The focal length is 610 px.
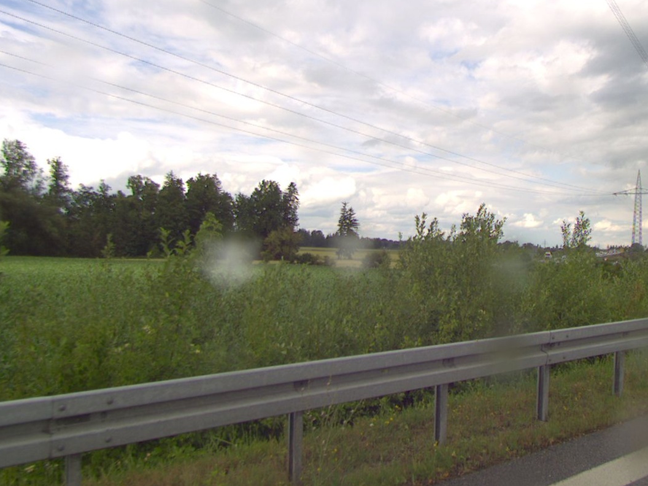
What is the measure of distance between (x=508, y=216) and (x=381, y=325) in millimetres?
6364

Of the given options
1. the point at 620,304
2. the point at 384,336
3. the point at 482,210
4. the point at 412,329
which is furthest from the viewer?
the point at 482,210

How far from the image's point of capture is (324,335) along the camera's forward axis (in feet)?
21.9

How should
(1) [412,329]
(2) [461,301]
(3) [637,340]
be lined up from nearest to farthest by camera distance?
(3) [637,340]
(1) [412,329]
(2) [461,301]

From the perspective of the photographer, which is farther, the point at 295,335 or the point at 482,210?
the point at 482,210

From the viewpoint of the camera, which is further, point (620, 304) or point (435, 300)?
point (620, 304)

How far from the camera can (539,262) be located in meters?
9.62

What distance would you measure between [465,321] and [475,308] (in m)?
0.59

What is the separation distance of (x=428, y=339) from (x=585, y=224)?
812cm

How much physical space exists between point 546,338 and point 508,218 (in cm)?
436

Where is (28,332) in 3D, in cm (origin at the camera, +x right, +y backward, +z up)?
(-286, -625, -84)

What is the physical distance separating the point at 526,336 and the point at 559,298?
0.93 meters

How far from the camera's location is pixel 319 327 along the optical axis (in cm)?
674

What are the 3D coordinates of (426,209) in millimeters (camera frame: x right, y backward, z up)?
(1647, -9607, 511)

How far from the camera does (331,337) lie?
6.92m

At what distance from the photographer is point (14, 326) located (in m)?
5.46

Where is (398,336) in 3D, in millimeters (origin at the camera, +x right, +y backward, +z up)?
(938, -7456, -1115)

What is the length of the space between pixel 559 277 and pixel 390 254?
3463 millimetres

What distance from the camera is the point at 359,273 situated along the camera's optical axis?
31.9 ft

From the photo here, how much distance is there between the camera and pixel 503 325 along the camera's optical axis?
8589 mm

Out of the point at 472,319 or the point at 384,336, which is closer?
the point at 384,336

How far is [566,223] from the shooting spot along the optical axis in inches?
549

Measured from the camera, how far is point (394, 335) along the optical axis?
7468 mm
